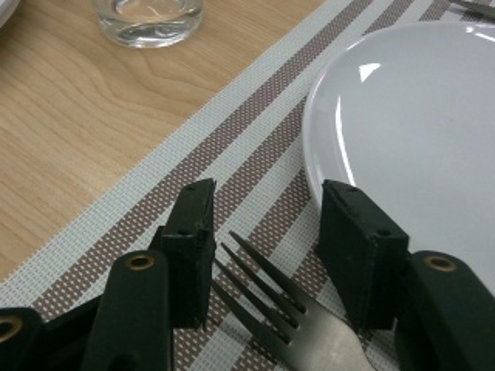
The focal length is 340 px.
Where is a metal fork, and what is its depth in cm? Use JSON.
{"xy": [313, 343], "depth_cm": 11.5}
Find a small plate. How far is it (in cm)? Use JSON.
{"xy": [436, 112], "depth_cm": 17.2}
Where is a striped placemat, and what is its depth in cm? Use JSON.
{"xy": [235, 144], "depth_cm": 16.0}
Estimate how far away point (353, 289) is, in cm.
8.0
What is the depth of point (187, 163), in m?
0.153
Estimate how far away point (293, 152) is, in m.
0.159
